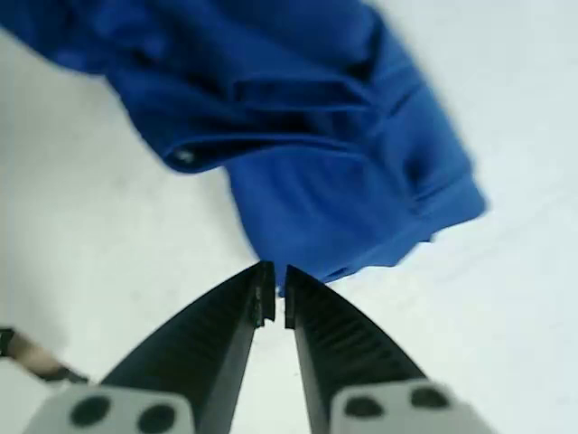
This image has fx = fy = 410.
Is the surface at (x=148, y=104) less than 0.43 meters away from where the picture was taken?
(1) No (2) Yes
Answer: (2)
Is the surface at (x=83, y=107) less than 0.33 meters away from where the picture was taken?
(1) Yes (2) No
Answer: (1)
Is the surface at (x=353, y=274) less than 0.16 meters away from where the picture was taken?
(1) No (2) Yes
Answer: (1)
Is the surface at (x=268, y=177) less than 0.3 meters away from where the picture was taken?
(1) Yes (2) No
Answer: (1)
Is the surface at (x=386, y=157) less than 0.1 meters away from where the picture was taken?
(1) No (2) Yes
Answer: (1)
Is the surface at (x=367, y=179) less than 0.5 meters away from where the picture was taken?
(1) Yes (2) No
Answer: (1)
